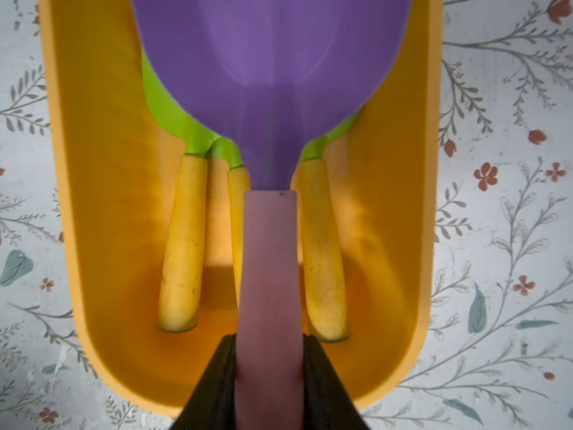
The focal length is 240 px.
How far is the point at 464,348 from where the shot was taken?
0.190 meters

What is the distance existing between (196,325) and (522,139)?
0.808 feet

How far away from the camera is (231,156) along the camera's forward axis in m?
0.154

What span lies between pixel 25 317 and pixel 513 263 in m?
0.368

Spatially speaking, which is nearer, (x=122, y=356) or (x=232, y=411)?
(x=232, y=411)

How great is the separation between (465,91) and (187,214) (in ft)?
0.649

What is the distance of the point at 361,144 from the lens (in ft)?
0.524

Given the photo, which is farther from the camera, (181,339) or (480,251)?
(480,251)

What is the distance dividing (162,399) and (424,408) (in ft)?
0.633

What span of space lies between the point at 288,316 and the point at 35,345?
0.232 meters

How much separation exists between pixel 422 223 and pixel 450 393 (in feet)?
0.539

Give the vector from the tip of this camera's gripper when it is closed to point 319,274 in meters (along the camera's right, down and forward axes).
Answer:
(0.024, -0.017, 0.047)

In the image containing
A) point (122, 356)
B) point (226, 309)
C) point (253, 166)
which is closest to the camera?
point (253, 166)

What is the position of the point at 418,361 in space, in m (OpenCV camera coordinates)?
(0.099, 0.103, 0.191)

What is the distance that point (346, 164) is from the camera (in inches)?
6.56

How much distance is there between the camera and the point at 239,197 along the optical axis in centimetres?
14.6

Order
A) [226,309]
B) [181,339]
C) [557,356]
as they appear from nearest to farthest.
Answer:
[181,339]
[226,309]
[557,356]

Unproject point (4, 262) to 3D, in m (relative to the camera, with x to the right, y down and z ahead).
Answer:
(-0.215, 0.034, 0.170)

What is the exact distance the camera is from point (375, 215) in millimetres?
149

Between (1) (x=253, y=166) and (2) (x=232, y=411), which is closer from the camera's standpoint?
(2) (x=232, y=411)

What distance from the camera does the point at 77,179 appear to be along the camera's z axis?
0.106m

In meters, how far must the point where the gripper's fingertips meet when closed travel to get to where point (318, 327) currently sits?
0.053

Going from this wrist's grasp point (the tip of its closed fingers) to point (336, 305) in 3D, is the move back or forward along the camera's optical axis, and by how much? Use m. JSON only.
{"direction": "forward", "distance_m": 0.045}

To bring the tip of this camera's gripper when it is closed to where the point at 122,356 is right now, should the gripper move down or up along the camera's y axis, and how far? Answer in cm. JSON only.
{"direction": "down", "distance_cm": 1.9}

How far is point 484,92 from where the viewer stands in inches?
6.65

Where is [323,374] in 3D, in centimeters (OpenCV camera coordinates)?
(1.0, 4.3, 7.1)

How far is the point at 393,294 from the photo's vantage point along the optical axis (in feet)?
0.432
